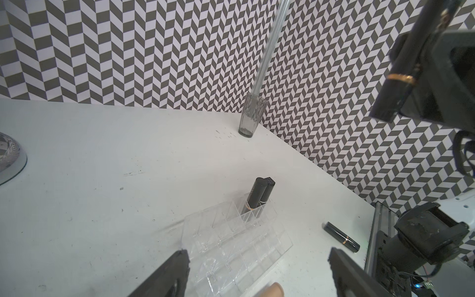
- How far left or right should I steer the arm to line up with the organizer at (x=235, y=242), in centimetres? No need to be exact.
- left 3 cm
- The organizer at (x=235, y=242) is how far from the camera, in centimetres? No need to be exact.
- 28 cm
